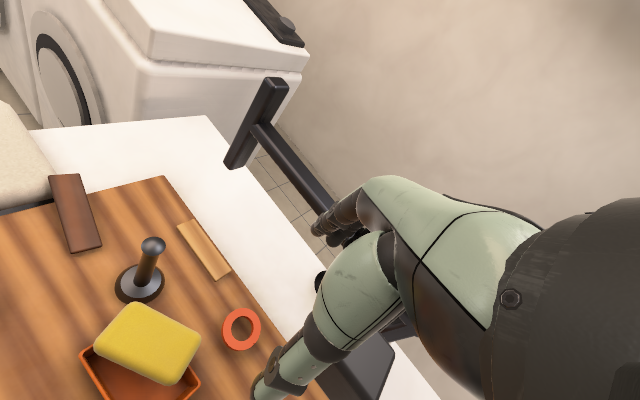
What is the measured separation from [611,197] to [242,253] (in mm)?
1846

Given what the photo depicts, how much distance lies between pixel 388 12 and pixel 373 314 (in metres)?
1.963

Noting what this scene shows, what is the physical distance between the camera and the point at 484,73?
142.6 cm

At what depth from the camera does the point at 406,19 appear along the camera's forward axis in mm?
1541

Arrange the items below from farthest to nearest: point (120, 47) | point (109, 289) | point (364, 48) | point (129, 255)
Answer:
point (364, 48)
point (120, 47)
point (129, 255)
point (109, 289)

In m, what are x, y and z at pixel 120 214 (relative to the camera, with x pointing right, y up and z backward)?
(-0.375, -0.027, -0.477)

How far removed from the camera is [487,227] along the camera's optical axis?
6.3 centimetres

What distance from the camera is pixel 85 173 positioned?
0.500m

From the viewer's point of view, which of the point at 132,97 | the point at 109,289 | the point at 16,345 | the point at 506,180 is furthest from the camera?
the point at 506,180

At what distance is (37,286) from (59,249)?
0.059 meters

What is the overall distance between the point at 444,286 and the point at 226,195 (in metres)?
0.659

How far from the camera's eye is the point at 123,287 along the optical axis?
1.329 feet

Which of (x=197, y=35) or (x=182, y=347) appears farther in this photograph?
(x=197, y=35)

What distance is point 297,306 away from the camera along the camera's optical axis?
601 millimetres

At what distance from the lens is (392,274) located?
84mm

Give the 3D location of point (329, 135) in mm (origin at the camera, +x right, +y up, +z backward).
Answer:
(79, 535, -2102)

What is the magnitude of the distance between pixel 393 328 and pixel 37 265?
22.11 inches

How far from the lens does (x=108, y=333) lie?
1.073 feet

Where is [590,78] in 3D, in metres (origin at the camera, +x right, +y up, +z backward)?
(1.299, 0.583, -1.218)

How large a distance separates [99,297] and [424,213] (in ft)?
1.690

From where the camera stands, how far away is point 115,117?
77.1 centimetres

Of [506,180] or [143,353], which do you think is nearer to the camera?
[143,353]
